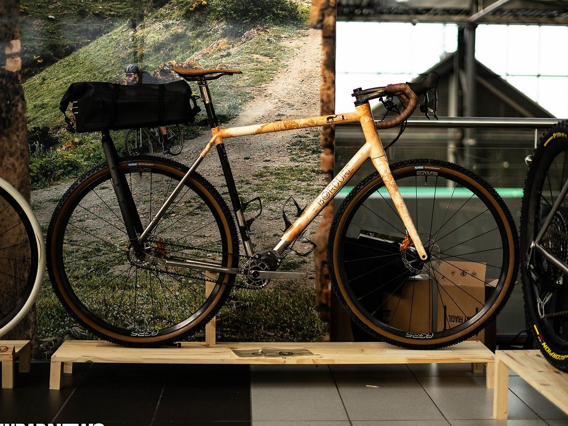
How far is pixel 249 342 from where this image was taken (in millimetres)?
2741

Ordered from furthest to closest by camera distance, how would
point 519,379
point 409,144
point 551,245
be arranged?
point 409,144 → point 519,379 → point 551,245

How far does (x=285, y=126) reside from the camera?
8.08 ft

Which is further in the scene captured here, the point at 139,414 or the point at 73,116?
the point at 73,116

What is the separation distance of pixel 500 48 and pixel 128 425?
2.68m

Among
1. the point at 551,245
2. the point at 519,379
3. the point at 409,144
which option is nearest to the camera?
the point at 551,245

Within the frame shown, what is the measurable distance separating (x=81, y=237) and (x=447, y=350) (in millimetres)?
1749

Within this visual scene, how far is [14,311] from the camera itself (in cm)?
243

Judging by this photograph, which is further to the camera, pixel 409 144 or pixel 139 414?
pixel 409 144

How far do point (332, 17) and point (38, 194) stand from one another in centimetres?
163

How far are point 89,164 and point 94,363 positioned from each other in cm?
93

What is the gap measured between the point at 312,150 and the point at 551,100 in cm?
144

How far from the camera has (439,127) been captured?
3.11 metres

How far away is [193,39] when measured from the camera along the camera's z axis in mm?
2827

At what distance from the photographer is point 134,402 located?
229cm

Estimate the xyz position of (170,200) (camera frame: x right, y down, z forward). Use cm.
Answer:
(-48, -5, 248)

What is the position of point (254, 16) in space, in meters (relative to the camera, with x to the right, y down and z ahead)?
(-0.14, -0.93, 2.83)

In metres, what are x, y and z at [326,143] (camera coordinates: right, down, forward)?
(0.21, -0.34, 2.86)

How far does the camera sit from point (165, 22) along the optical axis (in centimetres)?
281

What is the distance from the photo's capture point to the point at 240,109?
285 centimetres

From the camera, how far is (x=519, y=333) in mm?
3070

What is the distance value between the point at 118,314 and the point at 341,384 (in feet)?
3.68

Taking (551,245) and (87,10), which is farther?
(87,10)
